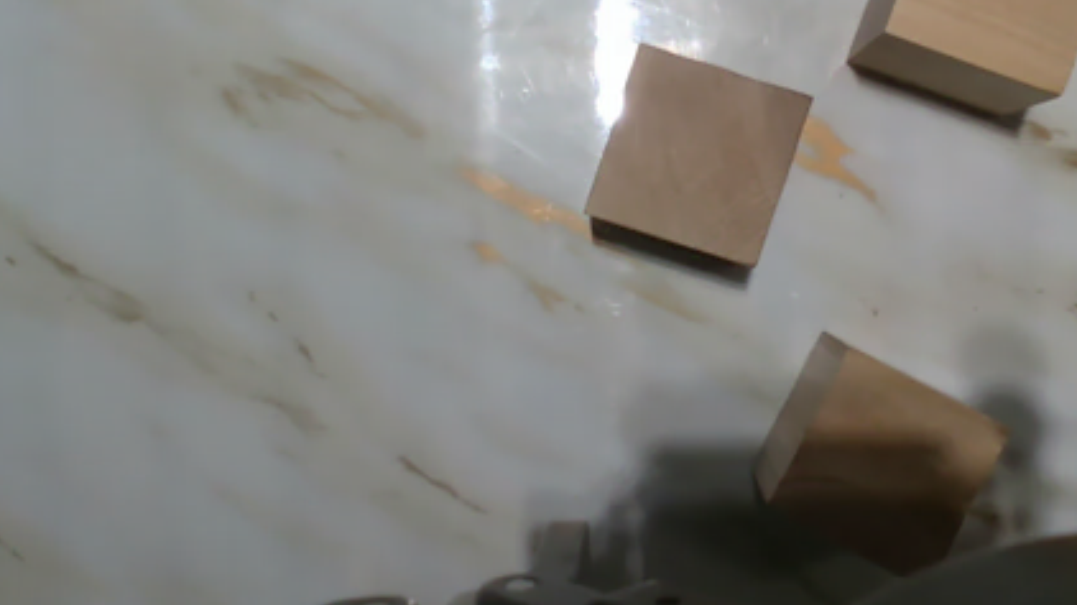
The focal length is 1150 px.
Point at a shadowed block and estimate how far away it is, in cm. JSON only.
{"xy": [879, 455], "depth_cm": 36.7}
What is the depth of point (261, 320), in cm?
42.7
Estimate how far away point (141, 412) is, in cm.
42.7
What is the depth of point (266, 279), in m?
0.43
